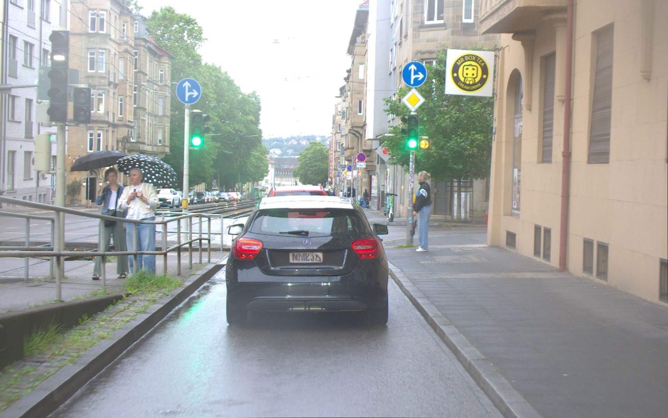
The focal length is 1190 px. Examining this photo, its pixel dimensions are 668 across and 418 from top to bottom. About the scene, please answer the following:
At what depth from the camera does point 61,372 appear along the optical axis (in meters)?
8.98

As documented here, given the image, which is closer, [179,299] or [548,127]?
[179,299]

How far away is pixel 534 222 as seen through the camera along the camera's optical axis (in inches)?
925

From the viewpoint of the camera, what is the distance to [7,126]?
69.9m

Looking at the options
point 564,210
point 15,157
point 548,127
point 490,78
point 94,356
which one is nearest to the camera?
point 94,356

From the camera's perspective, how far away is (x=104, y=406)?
27.7 feet

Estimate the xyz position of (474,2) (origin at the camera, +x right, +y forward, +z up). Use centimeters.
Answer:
(630, 5255, 886)

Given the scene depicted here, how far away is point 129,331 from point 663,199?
680 cm

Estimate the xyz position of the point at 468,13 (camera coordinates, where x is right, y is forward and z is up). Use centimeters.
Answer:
(601, 5238, 832)

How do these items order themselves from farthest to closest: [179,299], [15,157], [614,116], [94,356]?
[15,157] > [614,116] > [179,299] > [94,356]

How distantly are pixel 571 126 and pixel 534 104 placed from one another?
3160 millimetres

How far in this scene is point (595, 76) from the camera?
18.4 metres

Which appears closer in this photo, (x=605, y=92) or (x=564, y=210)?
(x=605, y=92)

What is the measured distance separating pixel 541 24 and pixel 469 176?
2557 cm

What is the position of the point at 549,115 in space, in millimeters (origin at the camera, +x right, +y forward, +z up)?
(4051, 22189, 1645)

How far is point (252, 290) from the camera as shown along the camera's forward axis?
12.3 meters

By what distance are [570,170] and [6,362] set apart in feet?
43.7

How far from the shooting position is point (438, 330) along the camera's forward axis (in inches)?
513

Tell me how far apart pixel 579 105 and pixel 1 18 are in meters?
54.7

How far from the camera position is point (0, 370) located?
845cm

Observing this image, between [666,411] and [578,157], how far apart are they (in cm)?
1174

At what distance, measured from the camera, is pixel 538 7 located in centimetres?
1940

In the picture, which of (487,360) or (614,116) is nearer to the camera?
(487,360)
